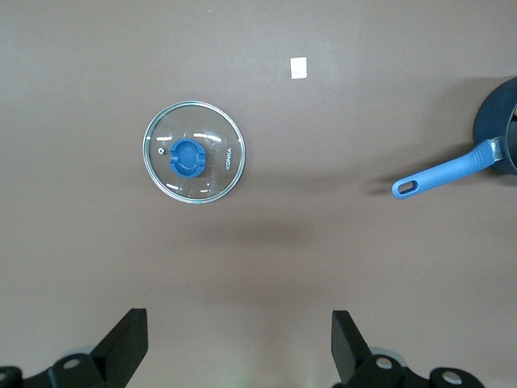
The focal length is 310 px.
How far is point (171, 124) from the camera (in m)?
0.512
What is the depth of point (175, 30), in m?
0.481
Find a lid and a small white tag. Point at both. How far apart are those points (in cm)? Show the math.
Lid: pixel (195, 153), depth ≈ 47.6 cm
Small white tag: pixel (299, 64), depth ≈ 49.1 cm
Offset in the image plane ≈ 21.5 cm
Depth offset = 49.1 - 47.6 = 1.5 cm
Distance = sqrt(offset in the image plane^2 + depth offset^2) = sqrt(21.5^2 + 1.5^2) = 21.6 cm
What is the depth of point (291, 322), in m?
0.608
